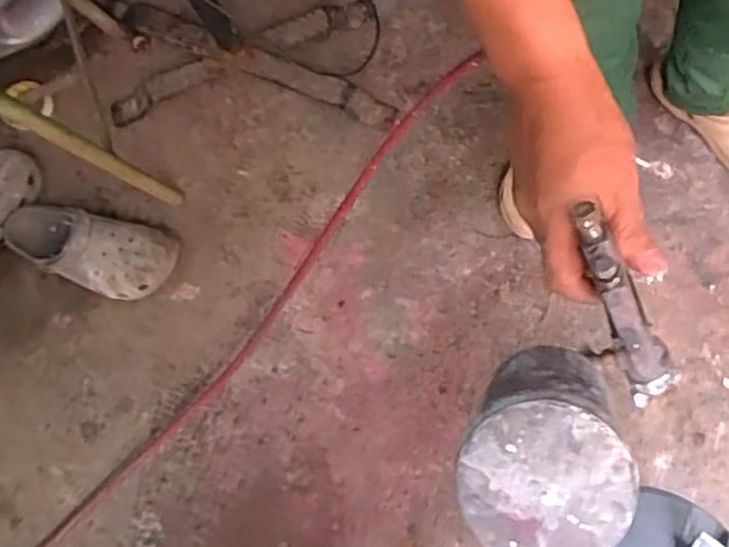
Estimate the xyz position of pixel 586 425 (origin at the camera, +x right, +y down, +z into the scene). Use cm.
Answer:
(9.7, 6.5, 31.0)

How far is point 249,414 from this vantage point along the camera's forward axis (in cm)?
119.3

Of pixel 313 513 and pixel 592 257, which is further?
pixel 313 513

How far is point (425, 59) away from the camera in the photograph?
49.12 inches

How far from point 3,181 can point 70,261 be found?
0.207m

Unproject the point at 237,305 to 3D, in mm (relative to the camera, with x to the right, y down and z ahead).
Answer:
(-189, 46, 1223)

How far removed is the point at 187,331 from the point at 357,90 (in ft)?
1.549

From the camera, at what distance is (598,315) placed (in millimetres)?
1119

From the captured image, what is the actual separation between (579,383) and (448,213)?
2.787ft

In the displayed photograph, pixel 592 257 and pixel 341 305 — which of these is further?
pixel 341 305

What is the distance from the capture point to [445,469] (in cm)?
110.9

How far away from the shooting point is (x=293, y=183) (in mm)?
1247

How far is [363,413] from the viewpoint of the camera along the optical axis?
3.805 ft

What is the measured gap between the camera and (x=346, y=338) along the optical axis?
1.188 metres

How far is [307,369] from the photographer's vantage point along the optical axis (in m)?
1.193

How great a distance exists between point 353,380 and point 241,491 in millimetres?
226

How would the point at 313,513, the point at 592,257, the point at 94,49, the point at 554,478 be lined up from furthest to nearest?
the point at 94,49 → the point at 313,513 → the point at 592,257 → the point at 554,478

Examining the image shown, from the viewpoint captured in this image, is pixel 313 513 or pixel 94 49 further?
pixel 94 49

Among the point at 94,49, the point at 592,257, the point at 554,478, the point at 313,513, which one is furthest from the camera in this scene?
the point at 94,49

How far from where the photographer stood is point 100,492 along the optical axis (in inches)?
47.74

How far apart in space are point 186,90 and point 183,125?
0.208ft

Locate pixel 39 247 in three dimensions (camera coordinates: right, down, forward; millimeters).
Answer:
(-486, -48, 1246)

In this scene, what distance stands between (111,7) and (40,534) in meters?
0.873
